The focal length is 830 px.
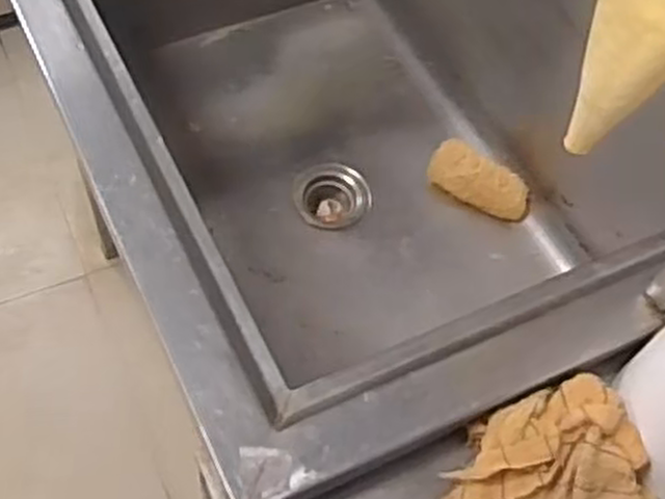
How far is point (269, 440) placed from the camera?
63.3cm

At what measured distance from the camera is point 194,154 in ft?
4.23

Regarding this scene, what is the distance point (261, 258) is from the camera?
1.21m

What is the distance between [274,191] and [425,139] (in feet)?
0.87

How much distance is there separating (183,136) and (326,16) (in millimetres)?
357

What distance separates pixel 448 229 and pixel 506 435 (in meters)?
0.62

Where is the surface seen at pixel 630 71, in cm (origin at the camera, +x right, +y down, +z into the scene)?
(21.0, -12.6, 59.2)

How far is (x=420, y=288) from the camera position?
1199mm

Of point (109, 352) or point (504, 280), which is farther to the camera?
point (109, 352)

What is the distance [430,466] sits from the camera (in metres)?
0.68

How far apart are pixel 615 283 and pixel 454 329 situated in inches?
5.89

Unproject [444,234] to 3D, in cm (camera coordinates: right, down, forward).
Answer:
(16.7, -2.3, 124.5)

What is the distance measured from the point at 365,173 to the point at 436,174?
0.372ft

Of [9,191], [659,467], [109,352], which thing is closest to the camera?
[659,467]

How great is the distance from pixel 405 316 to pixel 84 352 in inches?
26.74

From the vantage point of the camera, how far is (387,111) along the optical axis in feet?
4.54

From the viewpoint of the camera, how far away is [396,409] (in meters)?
0.66

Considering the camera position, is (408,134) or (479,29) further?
(408,134)

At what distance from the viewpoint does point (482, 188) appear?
123.2cm

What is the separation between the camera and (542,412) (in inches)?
26.37

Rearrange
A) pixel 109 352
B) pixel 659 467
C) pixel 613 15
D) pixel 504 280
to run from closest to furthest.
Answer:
pixel 613 15
pixel 659 467
pixel 504 280
pixel 109 352

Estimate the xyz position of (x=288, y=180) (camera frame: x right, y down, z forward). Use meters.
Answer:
(-0.069, -0.108, 1.290)

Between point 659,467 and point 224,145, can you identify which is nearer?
point 659,467
